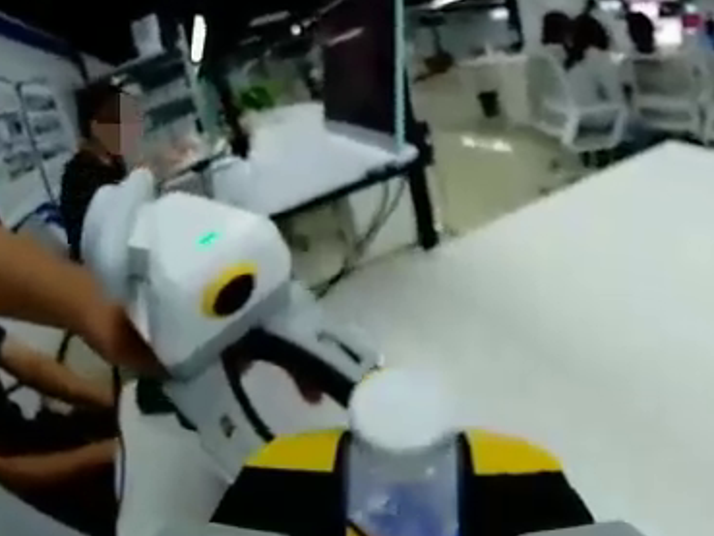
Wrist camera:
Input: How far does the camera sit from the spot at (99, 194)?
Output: Somewhere near 0.141 meters.
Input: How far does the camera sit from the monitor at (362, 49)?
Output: Somewhere near 0.528 meters.
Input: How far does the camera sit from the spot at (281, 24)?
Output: Somewhere near 4.144 meters.
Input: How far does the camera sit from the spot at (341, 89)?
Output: Somewhere near 0.646 meters.
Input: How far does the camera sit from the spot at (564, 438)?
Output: Somewhere near 0.269 meters.
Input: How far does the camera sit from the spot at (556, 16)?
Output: Somewhere near 2.059 meters.
